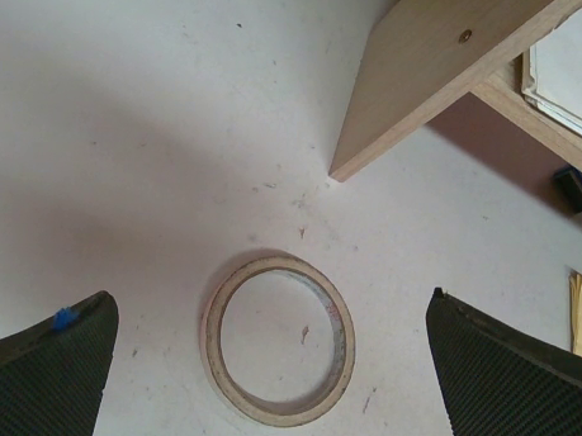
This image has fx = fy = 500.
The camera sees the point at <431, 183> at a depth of 38 cm.
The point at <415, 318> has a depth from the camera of 33 cm.
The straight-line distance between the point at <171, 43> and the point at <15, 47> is 9 cm.
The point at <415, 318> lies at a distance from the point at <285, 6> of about 24 cm.
